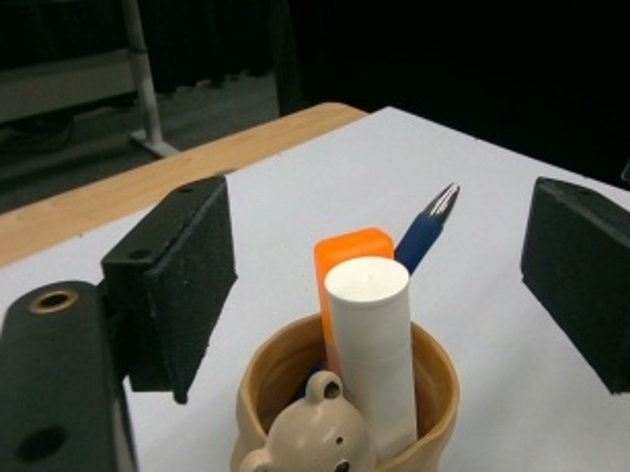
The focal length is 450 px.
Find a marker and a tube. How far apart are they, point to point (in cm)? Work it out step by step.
Marker: pixel (347, 251), depth ≈ 14.6 cm
Tube: pixel (374, 351), depth ≈ 12.7 cm
Offset in the image plane ≈ 2.9 cm
Depth offset = 14.6 - 12.7 = 1.9 cm
Distance = sqrt(offset in the image plane^2 + depth offset^2) = sqrt(2.9^2 + 1.9^2) = 3.5 cm
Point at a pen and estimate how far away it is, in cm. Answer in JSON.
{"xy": [431, 222], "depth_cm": 16.9}
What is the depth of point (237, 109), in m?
2.151
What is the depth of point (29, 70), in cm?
141.1
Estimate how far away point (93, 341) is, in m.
0.061
